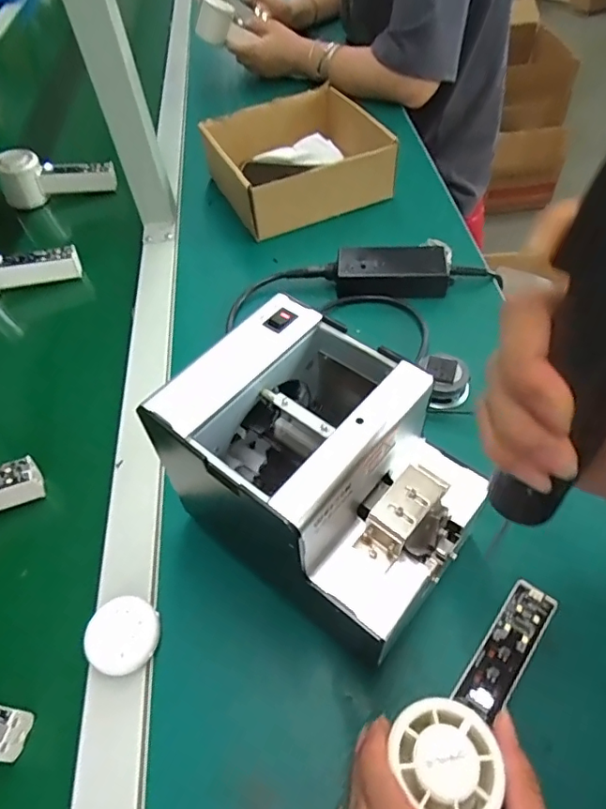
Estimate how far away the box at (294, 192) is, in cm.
70.2
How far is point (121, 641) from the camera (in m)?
0.34
